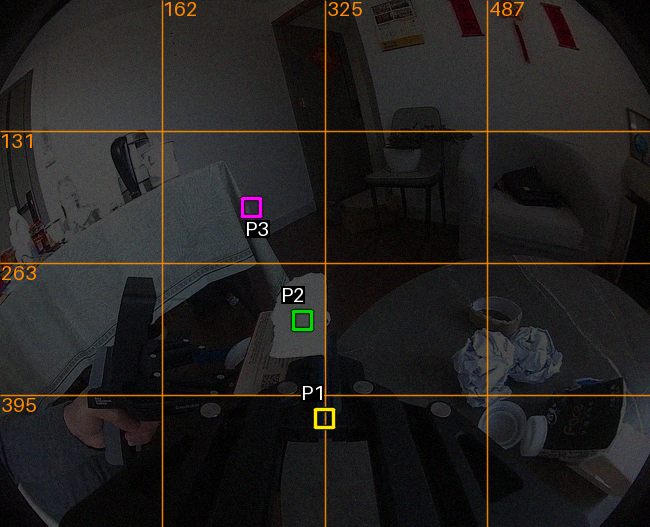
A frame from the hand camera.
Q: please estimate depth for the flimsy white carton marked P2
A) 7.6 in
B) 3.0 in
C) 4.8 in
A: C) 4.8 in
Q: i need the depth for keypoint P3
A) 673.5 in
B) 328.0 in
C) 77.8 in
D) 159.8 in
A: C) 77.8 in
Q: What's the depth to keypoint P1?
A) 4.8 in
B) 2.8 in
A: B) 2.8 in
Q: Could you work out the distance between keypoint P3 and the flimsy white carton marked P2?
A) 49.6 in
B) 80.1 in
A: B) 80.1 in
